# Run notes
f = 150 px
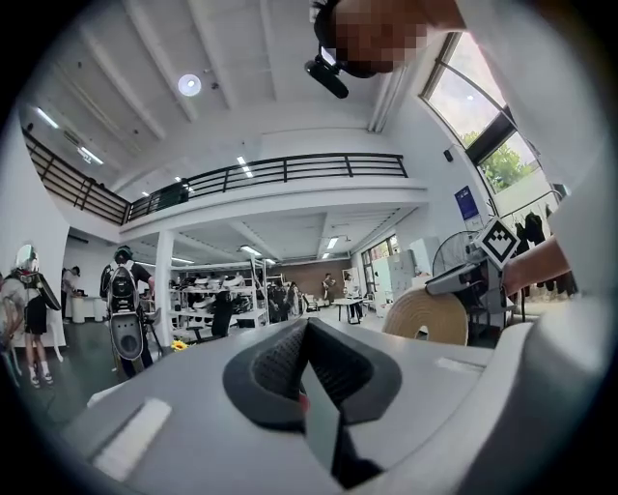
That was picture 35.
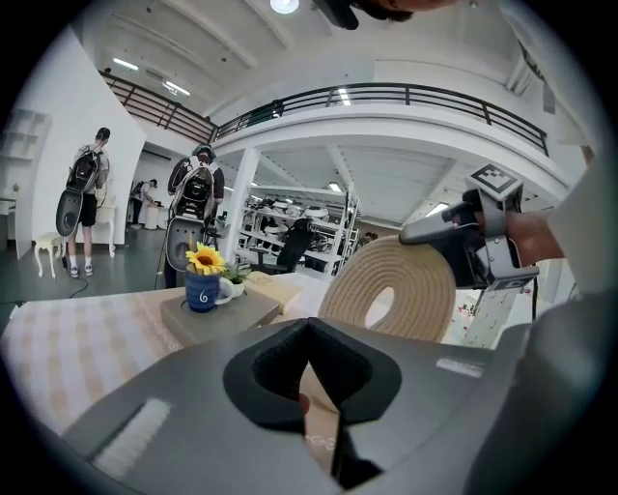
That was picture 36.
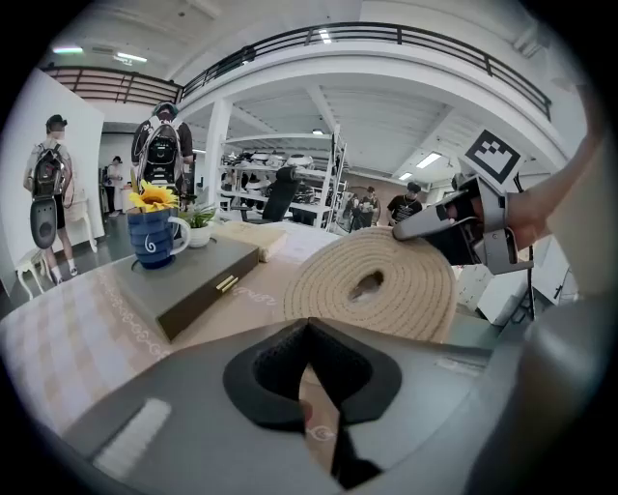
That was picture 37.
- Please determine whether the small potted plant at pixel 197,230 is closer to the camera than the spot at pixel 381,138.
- yes
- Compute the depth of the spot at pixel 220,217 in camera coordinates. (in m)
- Roughly 2.42 m.
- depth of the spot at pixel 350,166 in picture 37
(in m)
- I'd say 4.73 m.
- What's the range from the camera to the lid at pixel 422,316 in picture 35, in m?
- The camera is 0.23 m from the lid at pixel 422,316 in picture 35.
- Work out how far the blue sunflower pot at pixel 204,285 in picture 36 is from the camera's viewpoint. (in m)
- Looks like 0.24 m.
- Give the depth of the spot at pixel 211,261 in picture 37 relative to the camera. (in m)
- Close to 0.22 m.
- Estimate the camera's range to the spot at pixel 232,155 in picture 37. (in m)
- It's about 1.97 m away.
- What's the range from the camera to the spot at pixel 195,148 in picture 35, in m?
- The camera is 3.19 m from the spot at pixel 195,148 in picture 35.
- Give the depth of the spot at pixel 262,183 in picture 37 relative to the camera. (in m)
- Close to 2.12 m.
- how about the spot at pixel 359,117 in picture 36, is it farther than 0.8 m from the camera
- yes
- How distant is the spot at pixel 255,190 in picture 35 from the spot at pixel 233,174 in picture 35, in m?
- It comes to 1.06 m.
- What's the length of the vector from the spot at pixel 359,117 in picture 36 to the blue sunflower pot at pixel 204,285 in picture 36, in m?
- Looks like 2.30 m.
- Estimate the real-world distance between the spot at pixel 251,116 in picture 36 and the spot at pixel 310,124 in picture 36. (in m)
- Approximately 2.20 m.
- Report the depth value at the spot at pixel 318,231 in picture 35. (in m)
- Somewhere near 4.11 m.
